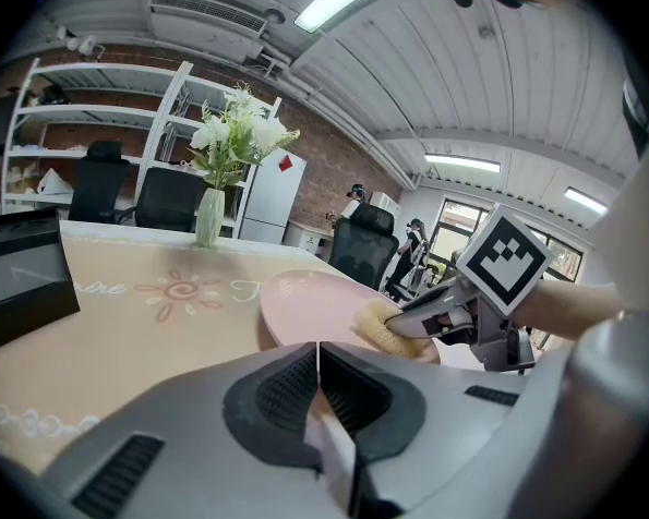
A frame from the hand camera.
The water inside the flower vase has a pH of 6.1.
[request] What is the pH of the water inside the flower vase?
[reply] pH 6.1
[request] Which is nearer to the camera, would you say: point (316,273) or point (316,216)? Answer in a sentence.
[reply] Depth-wise, of point (316,273) and point (316,216), the nearer is point (316,273).
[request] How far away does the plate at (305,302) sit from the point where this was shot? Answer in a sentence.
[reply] The z-distance from the camera to the plate at (305,302) is 25 cm.
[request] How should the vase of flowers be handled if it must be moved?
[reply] Grasp the vase gently around its body and keep it upright so that it does not tip or spill.
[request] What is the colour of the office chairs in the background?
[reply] Black
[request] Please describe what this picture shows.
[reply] A gripper's wide-angle view shows a table with a pink plate, a sponge held by a second gripper, and a vase of white flowers, in a room with shelves, chairs and a brick wall.
